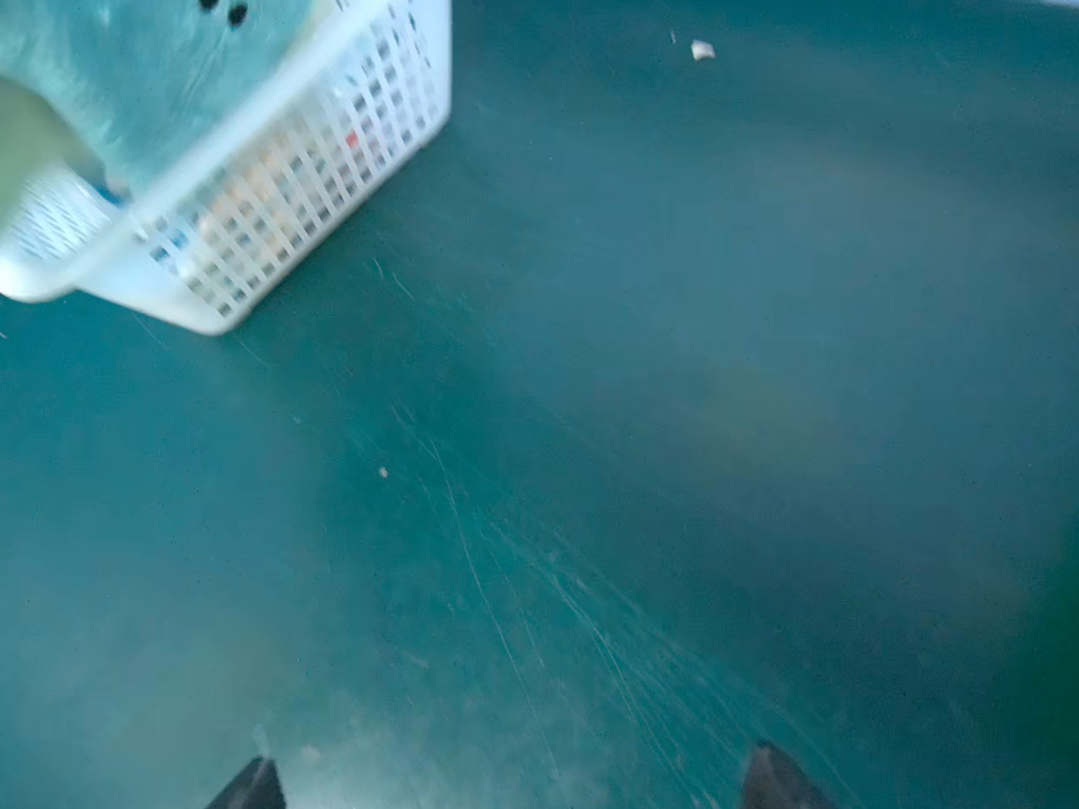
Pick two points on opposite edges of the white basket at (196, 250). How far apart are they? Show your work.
Real span ≈ 20.4 cm
Opposite edges: (79, 289), (450, 50)
Apparent span = √((450 − 79)² + (289 − 50)²) = 441 px
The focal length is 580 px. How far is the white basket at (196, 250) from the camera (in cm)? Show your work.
Distance from the camera = focal length × real span ÷ apparent span = 580 × 20.4 ÷ 441 = 26.8 cm
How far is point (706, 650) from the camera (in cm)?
22.2
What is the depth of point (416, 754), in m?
0.234
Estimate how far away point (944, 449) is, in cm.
22.6
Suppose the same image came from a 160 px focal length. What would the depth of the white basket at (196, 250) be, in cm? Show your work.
Distance from the camera = focal length × real span ÷ apparent span = 160 × 20.4 ÷ 441 = 7.4 cm
